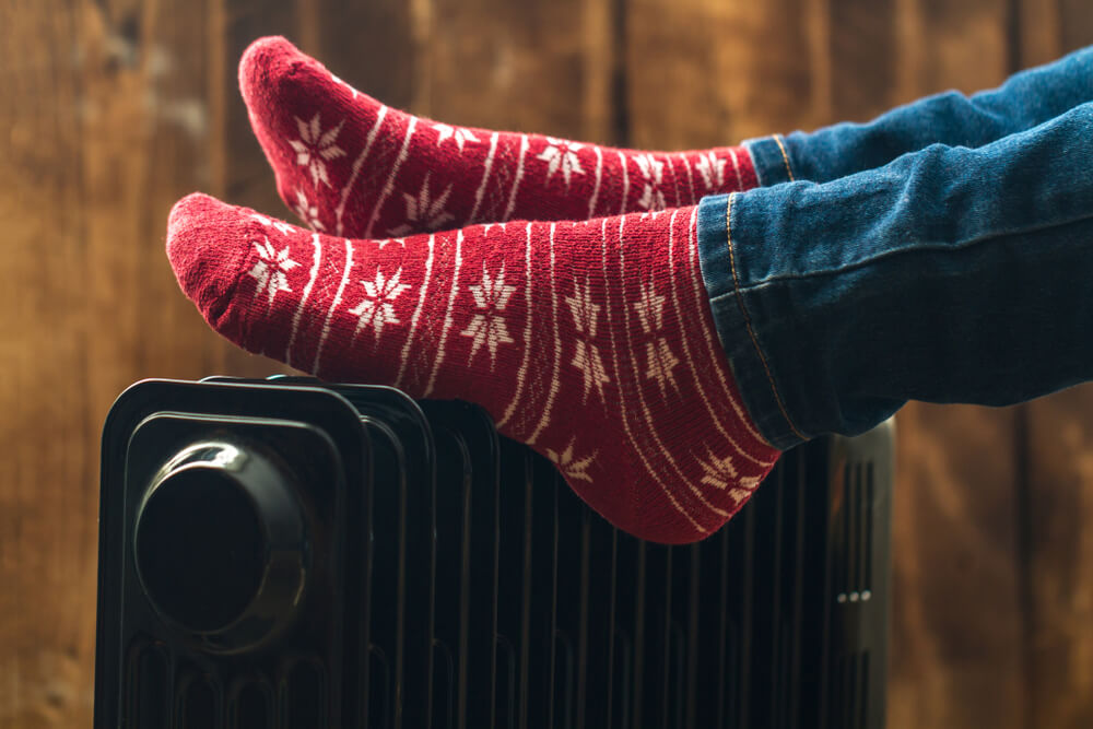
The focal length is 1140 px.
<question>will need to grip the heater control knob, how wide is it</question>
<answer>Around 6.9 centimetres.</answer>
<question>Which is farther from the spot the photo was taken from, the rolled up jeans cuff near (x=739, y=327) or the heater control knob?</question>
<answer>The rolled up jeans cuff.</answer>
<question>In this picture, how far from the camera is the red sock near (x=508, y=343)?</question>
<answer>Around 47.0 centimetres.</answer>
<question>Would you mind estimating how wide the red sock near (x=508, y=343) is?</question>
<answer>Around 8.0 centimetres.</answer>
